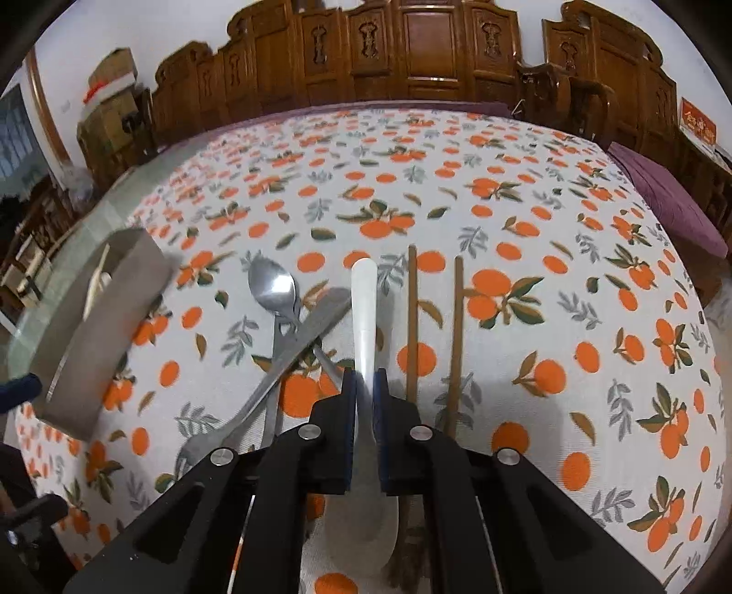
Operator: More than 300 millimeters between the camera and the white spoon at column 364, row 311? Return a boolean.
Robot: false
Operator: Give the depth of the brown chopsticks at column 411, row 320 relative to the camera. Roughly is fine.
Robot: 166 millimeters
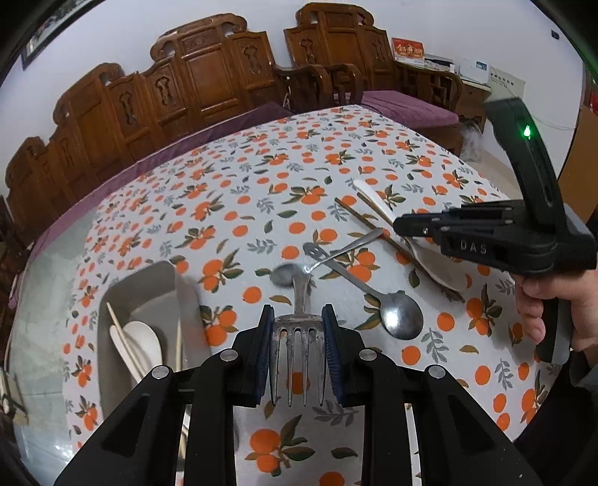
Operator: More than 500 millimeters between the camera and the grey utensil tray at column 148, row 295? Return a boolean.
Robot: false
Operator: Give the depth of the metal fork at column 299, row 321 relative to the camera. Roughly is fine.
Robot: 128 millimeters
